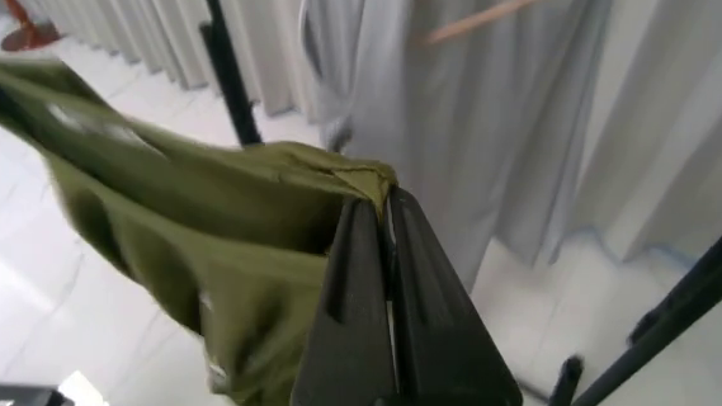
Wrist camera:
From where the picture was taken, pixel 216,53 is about 67 cm away.
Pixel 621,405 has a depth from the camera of 88 cm.
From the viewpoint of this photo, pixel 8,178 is 157 cm away.
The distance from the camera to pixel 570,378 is 90 cm.
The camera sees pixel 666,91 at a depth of 86 cm.
